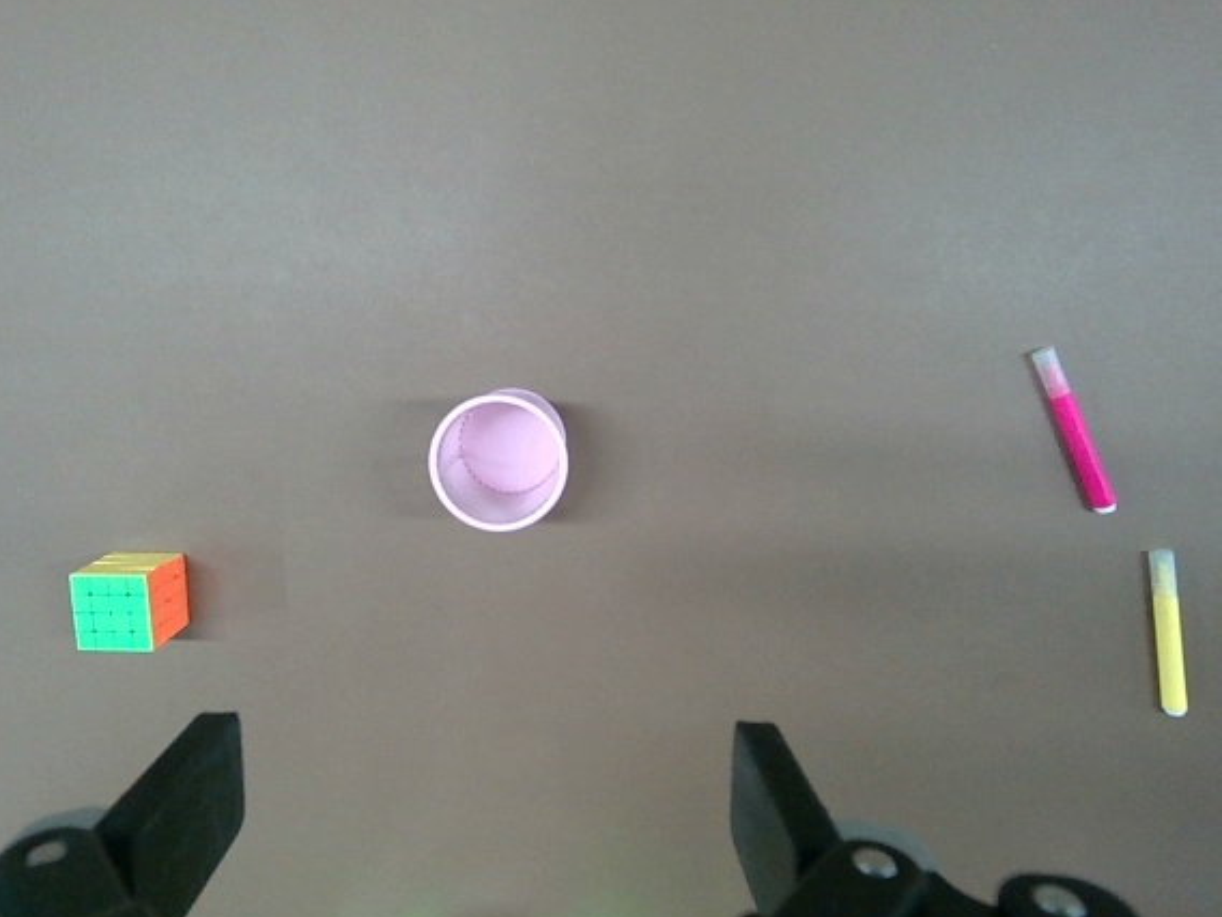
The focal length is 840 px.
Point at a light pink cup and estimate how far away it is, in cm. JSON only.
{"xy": [498, 453], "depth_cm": 63.2}
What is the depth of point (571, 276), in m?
0.616
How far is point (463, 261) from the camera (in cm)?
61.9
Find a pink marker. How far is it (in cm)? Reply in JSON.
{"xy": [1076, 435], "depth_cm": 60.5}
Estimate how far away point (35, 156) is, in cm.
62.4
